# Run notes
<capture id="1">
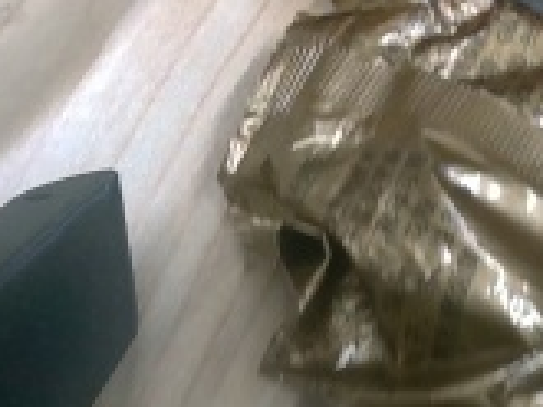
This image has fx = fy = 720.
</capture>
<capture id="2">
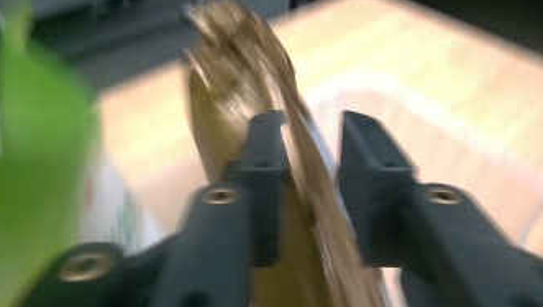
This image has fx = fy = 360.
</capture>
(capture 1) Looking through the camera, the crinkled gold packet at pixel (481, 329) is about 7.9cm away.
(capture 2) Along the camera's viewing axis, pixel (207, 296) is 5.4cm out.
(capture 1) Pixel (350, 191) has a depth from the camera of 8.9cm.
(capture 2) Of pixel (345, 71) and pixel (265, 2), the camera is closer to pixel (345, 71).
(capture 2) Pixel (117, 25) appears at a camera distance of 180.3cm.
